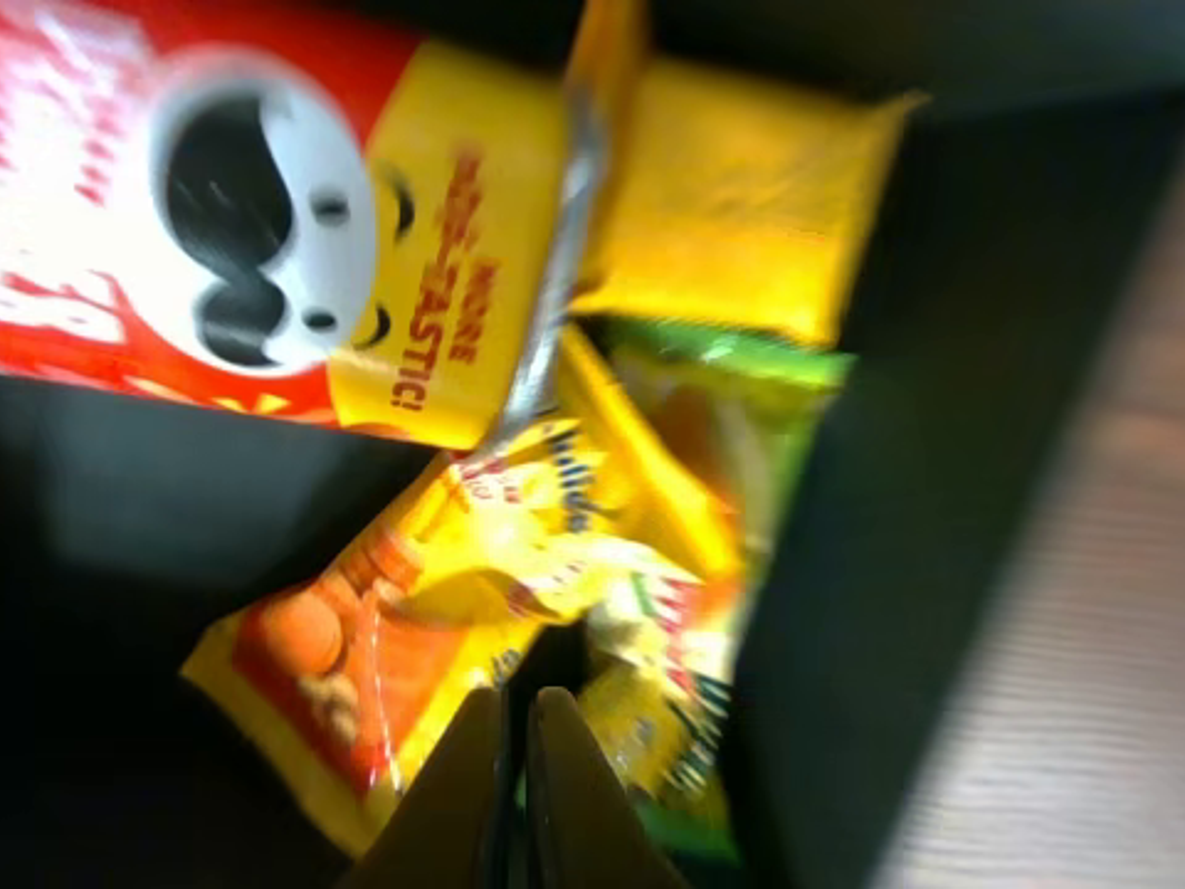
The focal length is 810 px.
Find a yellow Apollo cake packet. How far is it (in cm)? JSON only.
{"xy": [341, 667], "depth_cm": 15.9}
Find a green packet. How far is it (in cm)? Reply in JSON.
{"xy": [731, 391], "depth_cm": 17.9}
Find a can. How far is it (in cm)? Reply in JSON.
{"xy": [220, 206], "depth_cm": 9.9}
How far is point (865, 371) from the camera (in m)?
0.179
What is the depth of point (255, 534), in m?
0.182
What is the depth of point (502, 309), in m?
0.110
